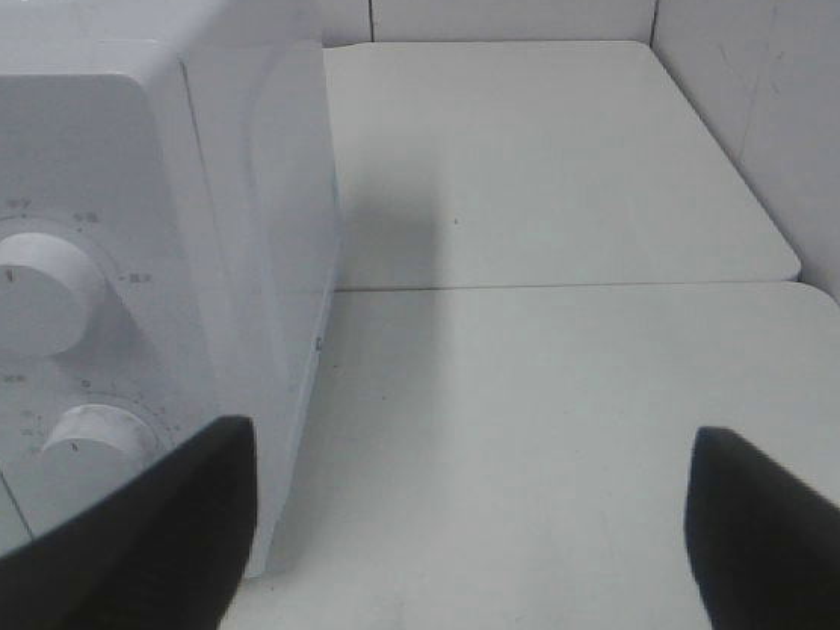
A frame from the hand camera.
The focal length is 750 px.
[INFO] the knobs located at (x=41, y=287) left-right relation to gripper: left
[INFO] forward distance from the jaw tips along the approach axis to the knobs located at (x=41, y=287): 117 mm
